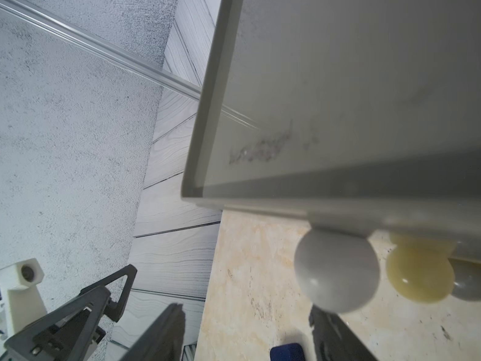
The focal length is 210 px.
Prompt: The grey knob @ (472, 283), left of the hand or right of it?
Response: right

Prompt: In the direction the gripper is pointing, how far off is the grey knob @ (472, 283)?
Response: 34 mm

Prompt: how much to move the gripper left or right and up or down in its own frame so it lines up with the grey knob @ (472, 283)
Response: 147 mm to the right, 24 mm down

